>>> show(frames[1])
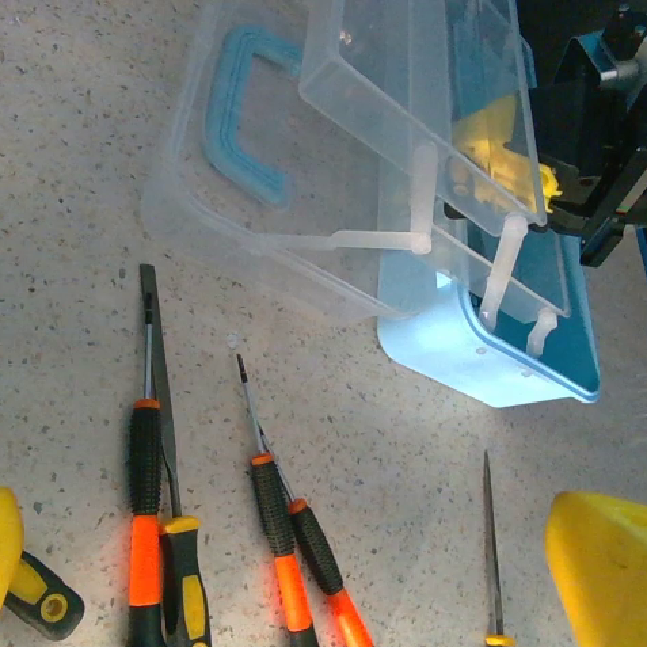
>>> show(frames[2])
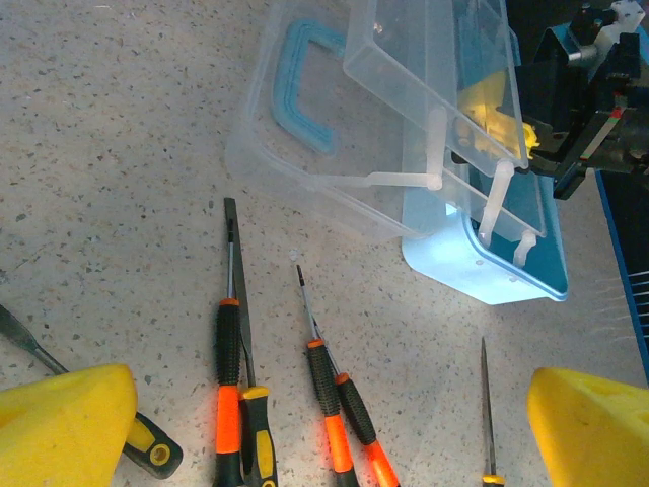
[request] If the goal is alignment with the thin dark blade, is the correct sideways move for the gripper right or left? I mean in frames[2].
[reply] right
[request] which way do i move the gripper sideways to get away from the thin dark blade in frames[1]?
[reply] left
